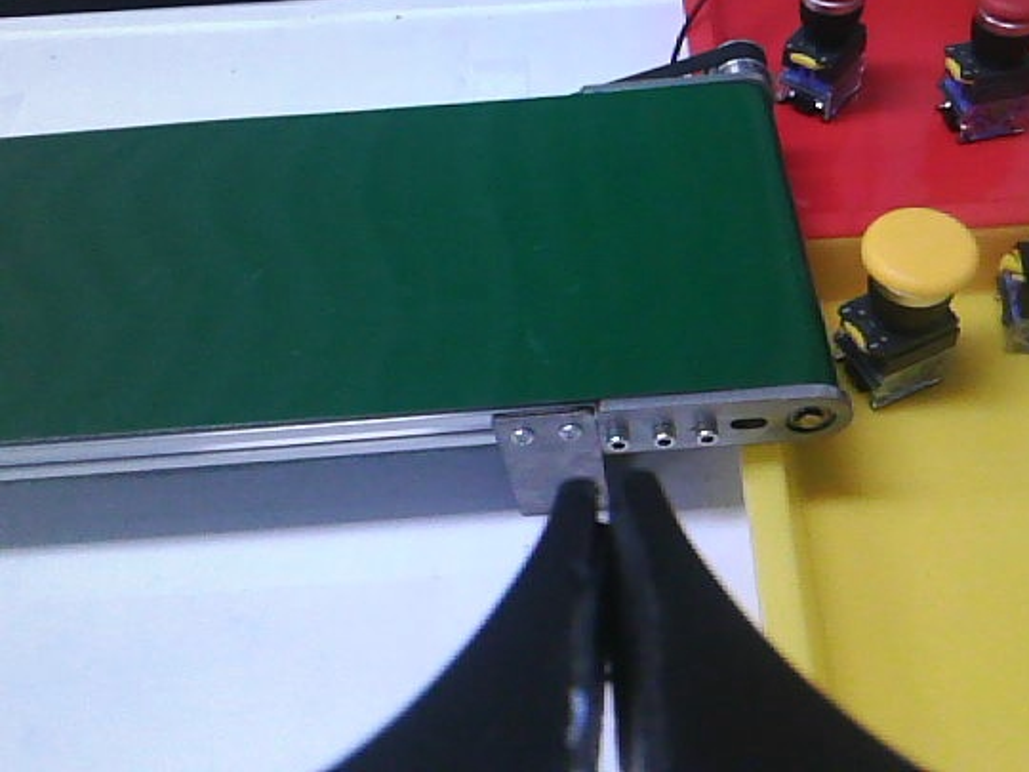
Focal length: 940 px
How wide must the gripper open to fit around the yellow button near (x=917, y=248) (m)? Reply in plain English.
Answer: Probably around 0.036 metres.
At what distance from the camera does the yellow tray near (x=988, y=561) appear (m)? Reply in plain English.
Answer: That's 0.325 metres.
Report the depth value at the yellow button near (x=917, y=248). Report lengths in m. Reply in plain English.
Answer: Depth: 0.314 metres.
